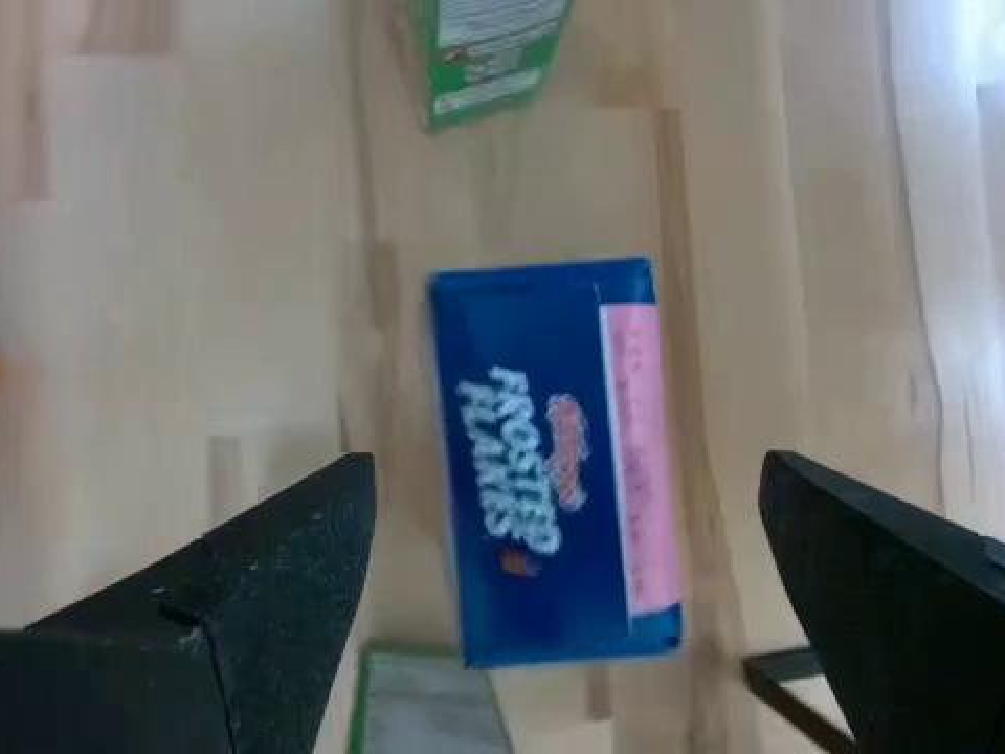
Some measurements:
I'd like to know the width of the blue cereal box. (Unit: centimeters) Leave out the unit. 3.9
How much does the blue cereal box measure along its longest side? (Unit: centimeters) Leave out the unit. 6.9
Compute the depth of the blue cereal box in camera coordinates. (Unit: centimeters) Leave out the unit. 11.6
